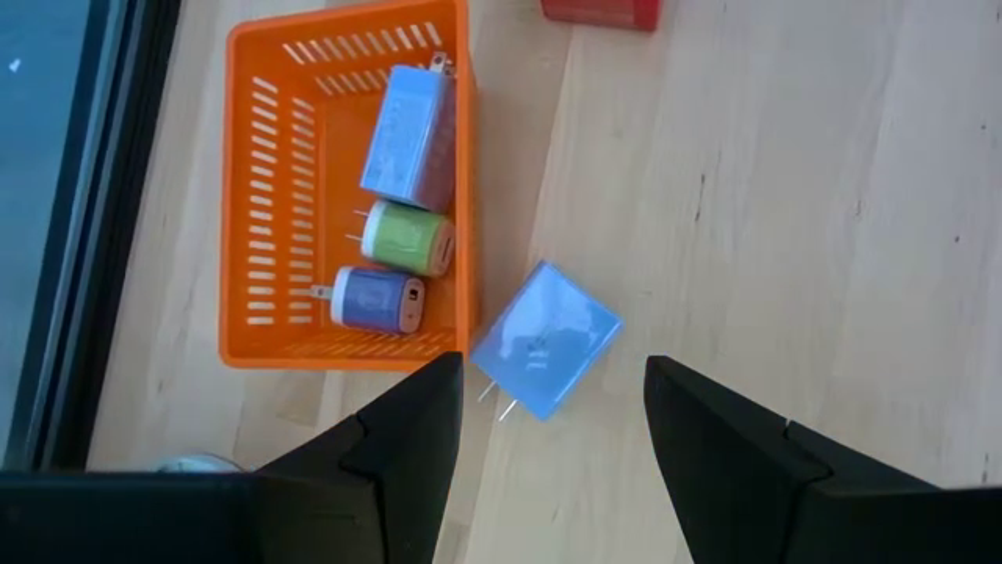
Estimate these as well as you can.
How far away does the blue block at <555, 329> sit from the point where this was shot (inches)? 8.5 in
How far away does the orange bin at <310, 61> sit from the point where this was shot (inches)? 9.6 in
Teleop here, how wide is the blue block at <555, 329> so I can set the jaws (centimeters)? 4.3 cm
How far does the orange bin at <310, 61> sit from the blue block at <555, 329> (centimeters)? 17.4 cm
